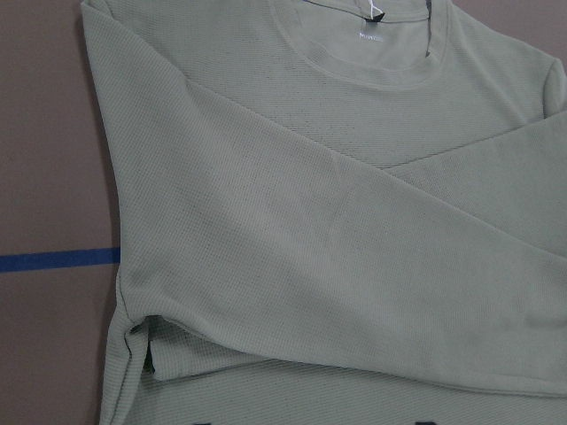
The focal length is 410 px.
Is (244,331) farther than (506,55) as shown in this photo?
No

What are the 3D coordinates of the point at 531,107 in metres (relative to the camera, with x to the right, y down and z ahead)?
(0.268, -0.117, 0.446)

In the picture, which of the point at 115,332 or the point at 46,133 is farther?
the point at 46,133

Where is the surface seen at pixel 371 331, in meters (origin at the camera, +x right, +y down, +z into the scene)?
(0.065, 0.086, 0.304)

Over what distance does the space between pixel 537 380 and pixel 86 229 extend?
369 millimetres

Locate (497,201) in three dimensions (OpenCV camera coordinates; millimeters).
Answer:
(201, -13, 387)

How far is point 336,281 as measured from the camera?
0.307 meters

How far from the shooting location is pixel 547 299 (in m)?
0.372

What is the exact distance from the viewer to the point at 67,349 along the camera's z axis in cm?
23.8

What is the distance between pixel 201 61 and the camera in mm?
319

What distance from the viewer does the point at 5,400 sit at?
22.1cm

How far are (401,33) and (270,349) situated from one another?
32.6 centimetres

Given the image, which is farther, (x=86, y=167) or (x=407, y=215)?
(x=407, y=215)

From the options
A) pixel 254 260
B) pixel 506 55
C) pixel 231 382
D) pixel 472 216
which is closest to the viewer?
pixel 231 382

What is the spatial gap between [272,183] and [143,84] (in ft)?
0.384

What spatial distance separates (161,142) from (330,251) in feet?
0.479

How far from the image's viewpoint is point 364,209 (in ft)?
1.094

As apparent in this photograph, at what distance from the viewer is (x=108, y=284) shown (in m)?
0.255

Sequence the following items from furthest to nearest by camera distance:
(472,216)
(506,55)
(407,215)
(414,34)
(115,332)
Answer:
1. (506,55)
2. (414,34)
3. (472,216)
4. (407,215)
5. (115,332)

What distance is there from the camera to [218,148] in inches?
11.97

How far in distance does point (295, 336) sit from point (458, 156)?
23.1cm

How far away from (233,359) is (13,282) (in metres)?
0.138

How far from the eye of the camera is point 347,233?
0.322 metres
